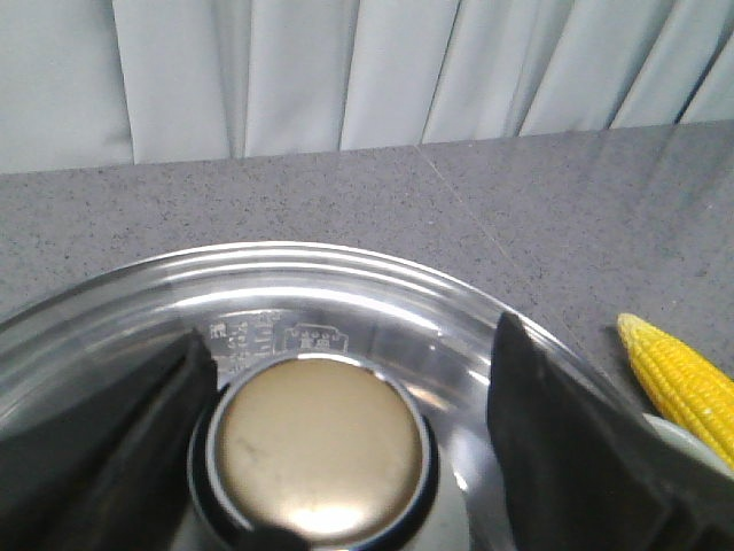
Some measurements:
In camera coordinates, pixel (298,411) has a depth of 10.7 centimeters.
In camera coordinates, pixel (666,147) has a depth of 67.8 centimeters.
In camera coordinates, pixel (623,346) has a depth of 40.9 centimeters.
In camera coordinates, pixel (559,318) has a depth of 42.1 centimeters.
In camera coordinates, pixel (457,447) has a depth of 21.5 centimeters.
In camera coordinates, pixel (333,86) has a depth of 52.2 centimeters.
